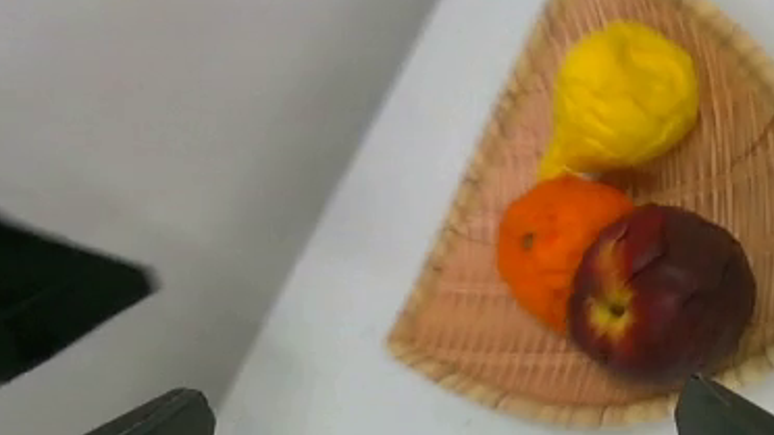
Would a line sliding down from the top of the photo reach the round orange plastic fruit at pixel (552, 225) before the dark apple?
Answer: yes
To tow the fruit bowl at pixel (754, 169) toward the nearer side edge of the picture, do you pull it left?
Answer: no
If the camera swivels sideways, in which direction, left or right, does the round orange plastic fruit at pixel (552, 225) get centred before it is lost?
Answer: right
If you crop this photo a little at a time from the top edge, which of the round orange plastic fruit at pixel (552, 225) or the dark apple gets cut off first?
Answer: the round orange plastic fruit
